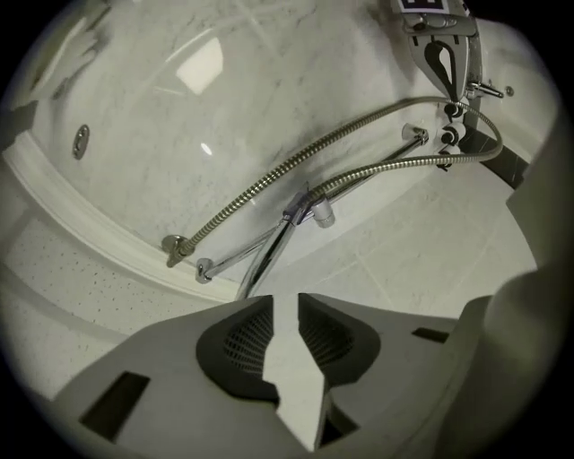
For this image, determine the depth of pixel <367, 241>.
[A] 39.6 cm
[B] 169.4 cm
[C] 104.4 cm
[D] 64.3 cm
[A]

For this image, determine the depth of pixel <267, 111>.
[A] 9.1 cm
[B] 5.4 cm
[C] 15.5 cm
[C]

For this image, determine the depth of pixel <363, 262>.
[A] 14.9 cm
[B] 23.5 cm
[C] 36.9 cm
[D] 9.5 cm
[C]

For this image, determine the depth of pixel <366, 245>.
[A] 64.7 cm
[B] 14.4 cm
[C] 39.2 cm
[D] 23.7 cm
[C]

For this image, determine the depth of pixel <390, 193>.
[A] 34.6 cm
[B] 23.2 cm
[A]

